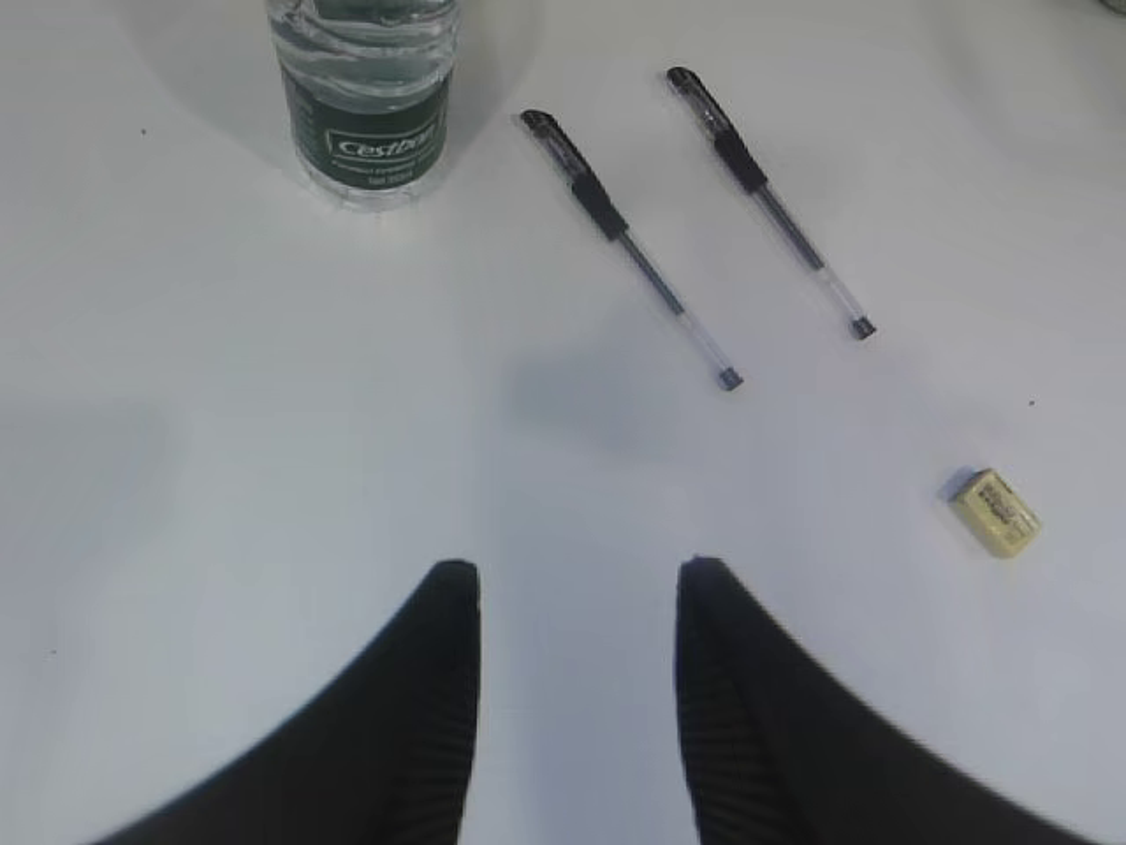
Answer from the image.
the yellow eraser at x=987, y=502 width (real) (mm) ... 23
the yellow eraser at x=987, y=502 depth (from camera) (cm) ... 36.9
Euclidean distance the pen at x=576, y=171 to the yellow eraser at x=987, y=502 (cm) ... 22.5
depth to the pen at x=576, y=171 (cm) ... 37.6
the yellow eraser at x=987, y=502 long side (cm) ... 3.5
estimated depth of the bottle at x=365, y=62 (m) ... 0.268
